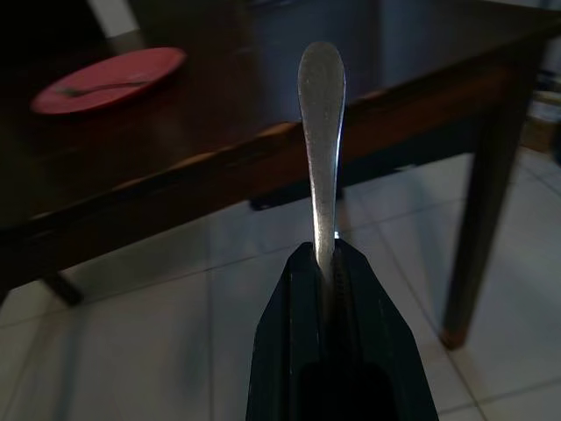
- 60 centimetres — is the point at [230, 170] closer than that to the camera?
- yes
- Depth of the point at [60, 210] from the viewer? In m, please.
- 0.281 metres
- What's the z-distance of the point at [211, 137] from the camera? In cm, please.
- 30.9 centimetres
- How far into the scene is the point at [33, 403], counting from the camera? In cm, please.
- 92.7 centimetres
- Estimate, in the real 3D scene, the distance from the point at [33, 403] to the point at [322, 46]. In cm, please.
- 118.4 centimetres
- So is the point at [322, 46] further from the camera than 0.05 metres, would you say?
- yes
